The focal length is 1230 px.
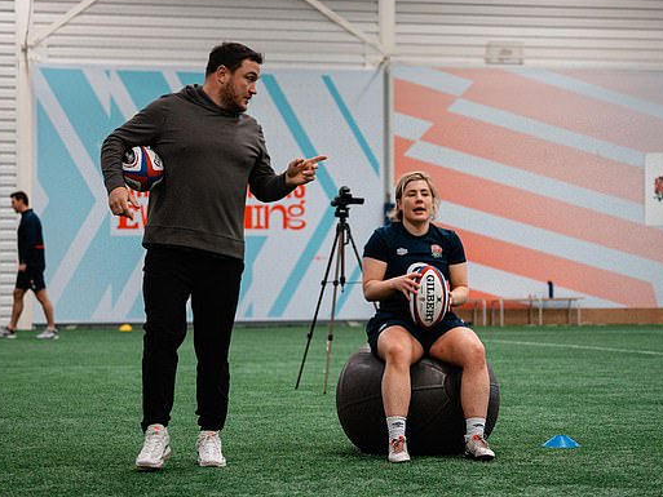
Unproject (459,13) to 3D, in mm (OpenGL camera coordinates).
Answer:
(2132, 3918, -20513)

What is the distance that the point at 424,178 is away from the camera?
5.73 metres

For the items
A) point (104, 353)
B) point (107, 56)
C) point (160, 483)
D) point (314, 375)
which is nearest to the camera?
point (160, 483)

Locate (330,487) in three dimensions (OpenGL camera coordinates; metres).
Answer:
(0.00, -0.90, -4.64)

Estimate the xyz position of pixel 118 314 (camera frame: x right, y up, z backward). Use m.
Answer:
(-3.35, -1.04, -19.35)

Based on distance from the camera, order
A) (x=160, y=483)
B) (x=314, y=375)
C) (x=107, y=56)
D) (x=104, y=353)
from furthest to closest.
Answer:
(x=107, y=56) → (x=104, y=353) → (x=314, y=375) → (x=160, y=483)

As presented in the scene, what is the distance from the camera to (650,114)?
20.9m

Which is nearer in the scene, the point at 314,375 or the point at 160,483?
the point at 160,483

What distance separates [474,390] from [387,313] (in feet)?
1.94

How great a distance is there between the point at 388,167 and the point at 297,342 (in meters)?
5.56

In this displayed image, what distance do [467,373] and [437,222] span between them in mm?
14698

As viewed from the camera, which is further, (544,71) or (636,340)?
(544,71)

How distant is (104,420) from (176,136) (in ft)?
8.16

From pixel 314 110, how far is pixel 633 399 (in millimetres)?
12554

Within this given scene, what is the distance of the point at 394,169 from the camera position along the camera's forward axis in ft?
65.9

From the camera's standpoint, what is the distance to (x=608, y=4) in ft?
68.8

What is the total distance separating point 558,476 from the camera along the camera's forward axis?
485cm

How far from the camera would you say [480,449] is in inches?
206

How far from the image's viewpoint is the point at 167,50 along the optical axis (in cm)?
1976

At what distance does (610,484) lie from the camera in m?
4.66

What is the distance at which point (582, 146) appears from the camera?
20.6 meters

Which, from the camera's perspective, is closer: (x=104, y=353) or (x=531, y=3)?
(x=104, y=353)

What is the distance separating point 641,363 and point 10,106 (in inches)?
459
